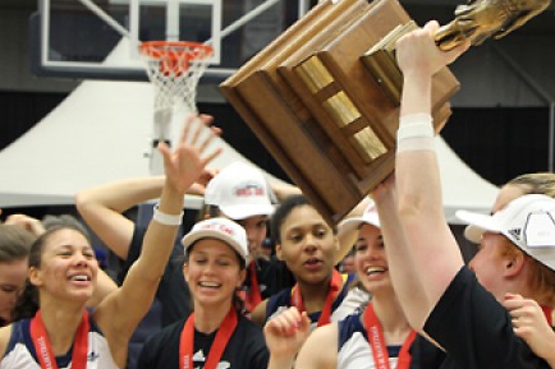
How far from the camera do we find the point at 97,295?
4.47 m

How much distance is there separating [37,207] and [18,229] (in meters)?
11.3

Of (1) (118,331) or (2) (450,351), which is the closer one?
(2) (450,351)

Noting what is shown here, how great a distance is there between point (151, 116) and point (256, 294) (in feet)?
23.7

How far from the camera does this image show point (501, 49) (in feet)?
70.9

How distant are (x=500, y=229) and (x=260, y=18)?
18.7ft

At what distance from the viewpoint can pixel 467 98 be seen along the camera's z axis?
21.8 metres

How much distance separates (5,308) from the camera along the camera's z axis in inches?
169

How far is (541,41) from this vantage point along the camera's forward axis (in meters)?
21.7

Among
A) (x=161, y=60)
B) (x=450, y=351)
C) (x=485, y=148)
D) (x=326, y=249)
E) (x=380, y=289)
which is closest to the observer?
(x=450, y=351)

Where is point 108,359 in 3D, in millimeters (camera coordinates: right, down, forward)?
(-582, 602, 3906)

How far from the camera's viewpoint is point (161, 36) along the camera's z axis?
7777mm

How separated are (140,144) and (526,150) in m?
9.55

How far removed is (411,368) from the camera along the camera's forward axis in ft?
10.6

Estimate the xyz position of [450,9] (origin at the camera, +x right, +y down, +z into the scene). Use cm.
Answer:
(315, -318, 2086)

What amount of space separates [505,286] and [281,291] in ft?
6.04

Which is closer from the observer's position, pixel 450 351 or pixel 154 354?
pixel 450 351

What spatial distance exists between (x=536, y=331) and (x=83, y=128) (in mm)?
9886

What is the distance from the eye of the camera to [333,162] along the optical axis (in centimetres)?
253

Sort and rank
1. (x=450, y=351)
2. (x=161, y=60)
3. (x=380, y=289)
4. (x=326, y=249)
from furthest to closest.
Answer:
(x=161, y=60) → (x=326, y=249) → (x=380, y=289) → (x=450, y=351)

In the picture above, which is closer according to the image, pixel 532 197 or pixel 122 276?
pixel 532 197

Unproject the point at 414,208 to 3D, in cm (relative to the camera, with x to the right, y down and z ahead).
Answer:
(27, 5, 221)

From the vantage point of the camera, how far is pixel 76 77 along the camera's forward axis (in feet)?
25.7
